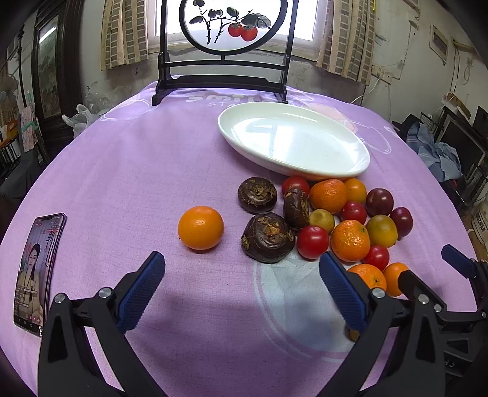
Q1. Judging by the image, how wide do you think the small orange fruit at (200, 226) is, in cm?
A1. Looks like 3.8 cm.

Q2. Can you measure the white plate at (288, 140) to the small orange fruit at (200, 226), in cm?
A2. They're about 23.0 cm apart.

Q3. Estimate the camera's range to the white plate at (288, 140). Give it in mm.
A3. The white plate at (288, 140) sits about 301 mm away.

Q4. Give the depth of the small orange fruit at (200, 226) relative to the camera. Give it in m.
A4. I'd say 0.144 m.

